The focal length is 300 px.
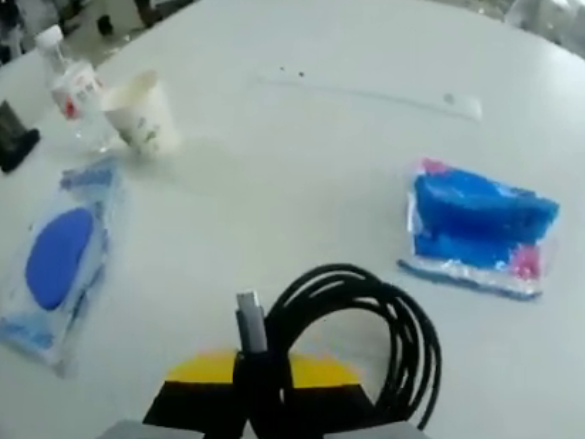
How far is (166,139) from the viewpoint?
0.287 metres

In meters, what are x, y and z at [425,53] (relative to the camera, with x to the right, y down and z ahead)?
(0.219, -0.263, 0.396)

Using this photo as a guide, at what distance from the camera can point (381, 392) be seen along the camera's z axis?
15.1cm

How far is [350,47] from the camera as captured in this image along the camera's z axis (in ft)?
1.350

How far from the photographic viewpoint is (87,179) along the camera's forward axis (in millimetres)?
266

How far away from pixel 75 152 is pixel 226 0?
66.7 cm

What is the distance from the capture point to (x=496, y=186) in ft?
0.684

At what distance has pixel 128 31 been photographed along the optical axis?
10.291 ft

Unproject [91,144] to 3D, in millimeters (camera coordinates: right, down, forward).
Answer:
(-250, -97, 310)

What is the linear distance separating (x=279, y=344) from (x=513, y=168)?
0.961ft

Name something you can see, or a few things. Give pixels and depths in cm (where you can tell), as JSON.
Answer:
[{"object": "coiled black cable", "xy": [355, 335]}, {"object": "blue packet", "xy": [479, 225], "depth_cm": 19.6}, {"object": "white table", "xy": [271, 156], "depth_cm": 27.9}]

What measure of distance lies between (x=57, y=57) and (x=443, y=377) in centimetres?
44.5

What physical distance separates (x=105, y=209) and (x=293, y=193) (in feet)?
0.579

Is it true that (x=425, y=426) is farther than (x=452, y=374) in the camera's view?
No

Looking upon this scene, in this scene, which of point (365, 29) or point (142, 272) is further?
point (365, 29)

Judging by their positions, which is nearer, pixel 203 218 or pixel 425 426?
pixel 425 426

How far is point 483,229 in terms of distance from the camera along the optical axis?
198 millimetres

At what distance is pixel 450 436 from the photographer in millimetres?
133
